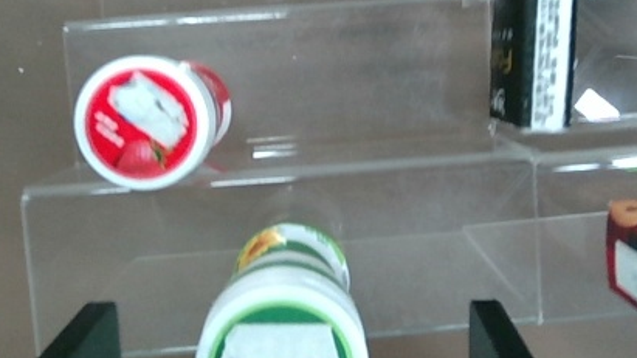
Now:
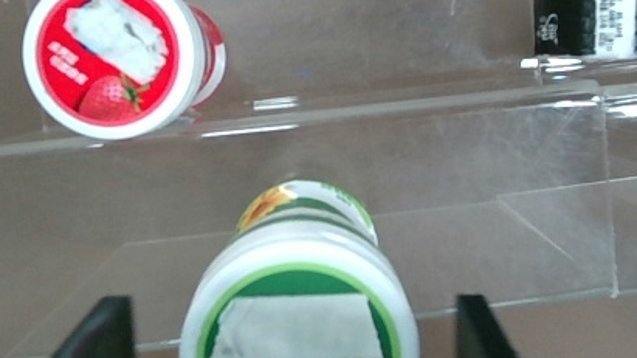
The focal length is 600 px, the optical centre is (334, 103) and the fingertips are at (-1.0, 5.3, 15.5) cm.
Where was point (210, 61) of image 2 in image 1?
[219, 119]
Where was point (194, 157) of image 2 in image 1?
[205, 199]
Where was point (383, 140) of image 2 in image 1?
[358, 191]
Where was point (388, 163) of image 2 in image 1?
[361, 209]
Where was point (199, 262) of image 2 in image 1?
[205, 285]
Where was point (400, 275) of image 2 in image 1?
[360, 305]
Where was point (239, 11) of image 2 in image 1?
[243, 72]
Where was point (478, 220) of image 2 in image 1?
[431, 259]
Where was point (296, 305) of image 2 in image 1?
[280, 331]
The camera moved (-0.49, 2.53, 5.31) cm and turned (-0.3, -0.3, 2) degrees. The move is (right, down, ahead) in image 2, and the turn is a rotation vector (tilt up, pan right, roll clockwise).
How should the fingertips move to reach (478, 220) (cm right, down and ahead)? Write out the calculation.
In image 1: (431, 259)
Lens distortion: small
Corrected for the turn = (431, 259) rotated by (0.3, 0.3, -2) degrees = (439, 252)
Parallax in x = 439 - 478 = -39 px
Pixels from centre = 439 - 334 = 105 px
Depth = (focal length × move right - pixels from centre × move ahead) / parallax = (600 × (-0.49) - 105 × 5.31) / (-39) = (-294 - 557.55) / (-39) = -851.55 / (-39) = 21.8 cm
Right of the camera = (x - centre x) × depth / focal length = (478 - 334) × 21.8 / 600 = 5.2 cm
Down from the camera = (y - centre y) × depth / focal length = (220 - 103) × 21.8 / 600 = 4.3 cm
Offset = (right, down, depth) - fingertips = (5.2, 4.3, 21.8) - (-1.0, 5.3, 15.5) = (6.2, -1.0, 6.3) cm
Between the fingers? no
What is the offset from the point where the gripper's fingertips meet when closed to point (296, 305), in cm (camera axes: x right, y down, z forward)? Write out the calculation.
In image 1: (280, 331)
Lens distortion: small, but the point shifts too little to triangulate reliably
Estimated depth ≈ 13.1 cm
Right of the camera = (x - centre x) × depth / focal length = (296 - 334) × 13.1 / 600 = -0.8 cm
Down from the camera = (y - centre y) × depth / focal length = (305 - 103) × 13.1 / 600 = 4.4 cm
Offset = (right, down, depth) - fingertips = (-0.8, 4.4, 13.1) - (-1.0, 5.3, 15.5) = (0.2, -0.9, -2.4) cm
Between the fingers? maybe
